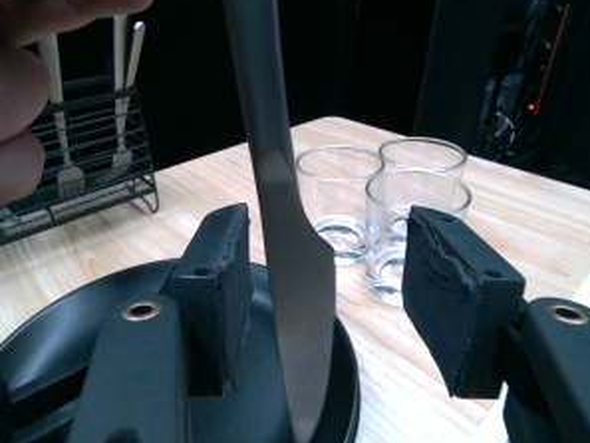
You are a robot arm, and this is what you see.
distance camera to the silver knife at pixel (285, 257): 12.7 centimetres
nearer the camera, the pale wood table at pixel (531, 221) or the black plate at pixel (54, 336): The black plate
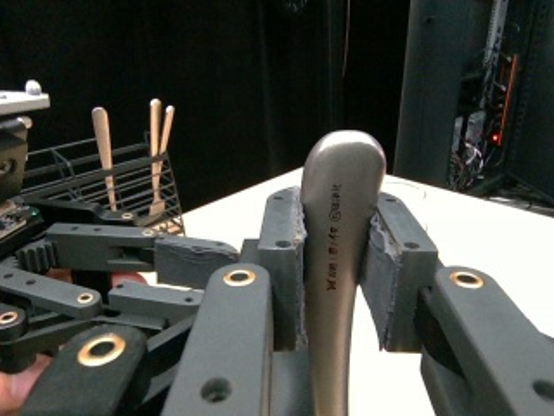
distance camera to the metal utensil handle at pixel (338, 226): 8.9 centimetres
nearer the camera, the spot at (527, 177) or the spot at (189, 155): The spot at (189, 155)
